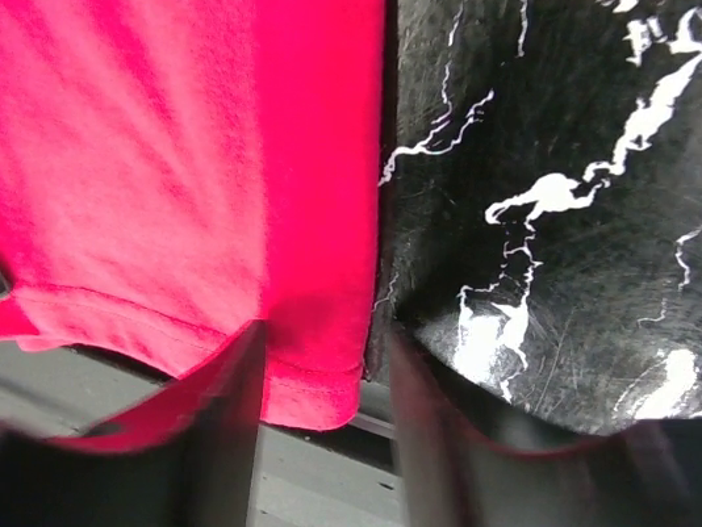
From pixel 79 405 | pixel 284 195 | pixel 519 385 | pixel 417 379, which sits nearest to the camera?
pixel 417 379

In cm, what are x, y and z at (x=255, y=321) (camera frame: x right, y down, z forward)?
(-2.7, 1.6, 14.4)

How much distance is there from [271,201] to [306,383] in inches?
2.24

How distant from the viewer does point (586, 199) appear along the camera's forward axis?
0.367ft

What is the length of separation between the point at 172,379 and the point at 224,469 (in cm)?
12.6

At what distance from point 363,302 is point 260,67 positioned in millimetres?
64

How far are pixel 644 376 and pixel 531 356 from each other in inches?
1.06

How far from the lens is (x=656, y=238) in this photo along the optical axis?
111 millimetres

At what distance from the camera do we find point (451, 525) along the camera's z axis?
0.075 m

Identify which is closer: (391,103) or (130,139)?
(391,103)

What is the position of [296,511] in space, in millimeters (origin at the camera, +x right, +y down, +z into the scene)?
(-24, 111, 227)

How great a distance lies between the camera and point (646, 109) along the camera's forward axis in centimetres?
9.9

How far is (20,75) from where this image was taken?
0.138 meters

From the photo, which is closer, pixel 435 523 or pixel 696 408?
pixel 435 523

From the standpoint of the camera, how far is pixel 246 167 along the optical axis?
125mm

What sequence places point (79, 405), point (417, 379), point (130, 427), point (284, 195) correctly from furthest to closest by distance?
point (79, 405) → point (284, 195) → point (417, 379) → point (130, 427)

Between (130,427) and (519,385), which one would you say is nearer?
(130,427)

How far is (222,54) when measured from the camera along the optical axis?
0.367 ft

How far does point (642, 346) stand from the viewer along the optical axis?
12.7 centimetres

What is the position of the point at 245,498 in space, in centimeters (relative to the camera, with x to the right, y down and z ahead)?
(-2.4, 5.2, 11.3)

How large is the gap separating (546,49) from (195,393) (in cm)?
9.2

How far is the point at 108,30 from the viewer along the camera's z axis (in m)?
0.120

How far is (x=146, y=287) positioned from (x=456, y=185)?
10.3 cm
